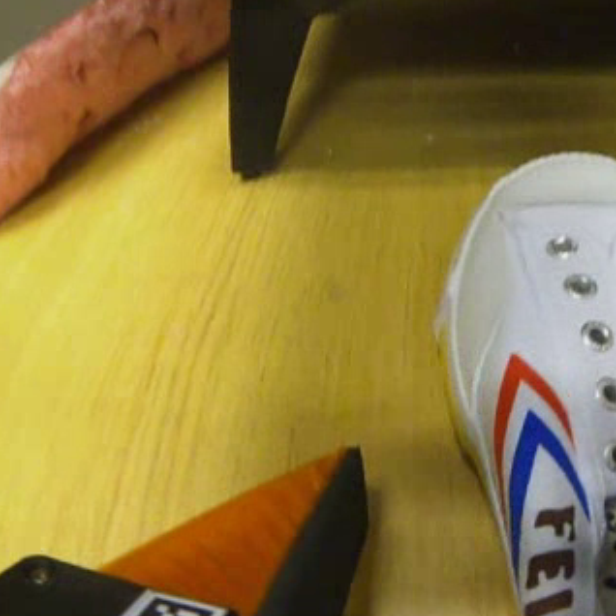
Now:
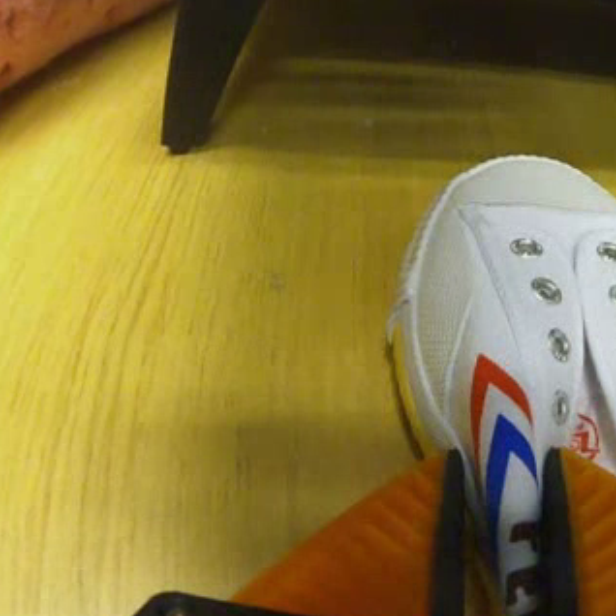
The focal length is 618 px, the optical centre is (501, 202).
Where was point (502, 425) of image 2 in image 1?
[531, 420]
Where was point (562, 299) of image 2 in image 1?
[597, 293]
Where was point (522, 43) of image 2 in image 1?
[588, 43]
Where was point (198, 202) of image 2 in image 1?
[266, 222]
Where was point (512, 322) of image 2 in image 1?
[544, 319]
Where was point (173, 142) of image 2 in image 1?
[244, 169]
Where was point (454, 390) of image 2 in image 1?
[483, 388]
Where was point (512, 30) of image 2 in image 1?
[578, 31]
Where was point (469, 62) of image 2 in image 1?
[534, 68]
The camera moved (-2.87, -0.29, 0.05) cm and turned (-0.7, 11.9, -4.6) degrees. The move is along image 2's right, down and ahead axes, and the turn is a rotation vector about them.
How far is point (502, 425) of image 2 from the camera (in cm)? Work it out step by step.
Match in image 1: (531, 420)
Lens distortion: too large to triangulate
Depth ~ 13.3 cm
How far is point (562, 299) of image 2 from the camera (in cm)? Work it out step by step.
Match in image 1: (597, 293)
Lens distortion: too large to triangulate
Depth ~ 16.4 cm
